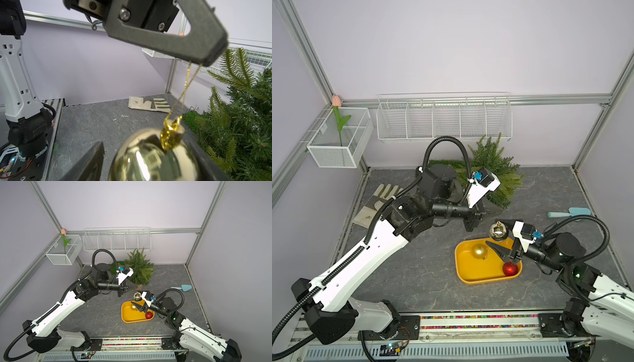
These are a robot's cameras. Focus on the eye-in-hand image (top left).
Operator: how far r the fingers from the shiny gold ornament located at (x=153, y=157)
Robot: Around 29 mm.
